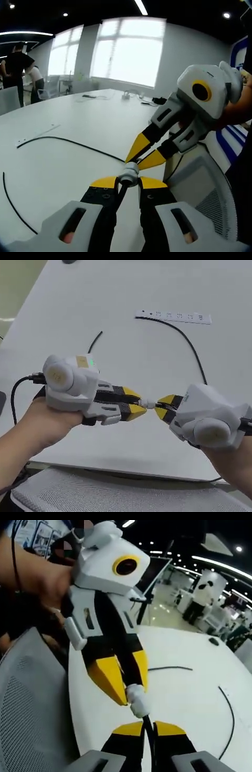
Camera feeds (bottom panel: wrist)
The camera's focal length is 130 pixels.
The width of the gland seen at (x=137, y=699) is 1.8 cm.
